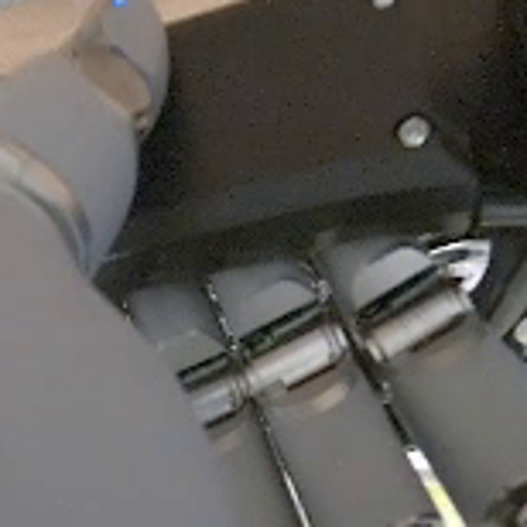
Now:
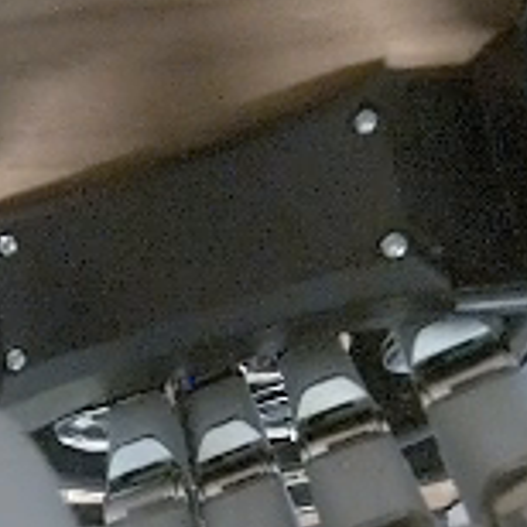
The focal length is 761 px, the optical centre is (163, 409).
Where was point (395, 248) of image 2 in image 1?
moved
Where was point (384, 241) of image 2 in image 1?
moved
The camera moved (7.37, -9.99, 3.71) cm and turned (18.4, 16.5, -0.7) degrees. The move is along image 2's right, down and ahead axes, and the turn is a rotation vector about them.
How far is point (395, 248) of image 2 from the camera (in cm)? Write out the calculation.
In image 1: it moved, so can't triangulate
Estimated depth ~ 11.6 cm
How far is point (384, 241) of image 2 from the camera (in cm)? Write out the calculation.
In image 1: it moved, so can't triangulate
Estimated depth ~ 11.7 cm
